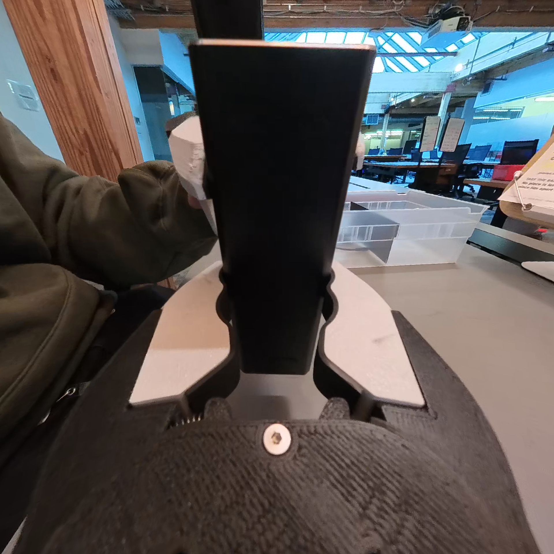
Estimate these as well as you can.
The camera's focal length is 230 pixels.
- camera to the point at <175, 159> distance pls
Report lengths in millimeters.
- 101 mm
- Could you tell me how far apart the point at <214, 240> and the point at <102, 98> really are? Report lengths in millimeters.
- 745 mm
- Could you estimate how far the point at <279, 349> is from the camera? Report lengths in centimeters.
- 13.7 cm
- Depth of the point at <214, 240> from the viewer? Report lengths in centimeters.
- 29.1 cm
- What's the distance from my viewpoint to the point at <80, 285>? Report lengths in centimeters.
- 24.9 cm
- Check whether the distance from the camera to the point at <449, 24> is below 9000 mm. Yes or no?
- Yes
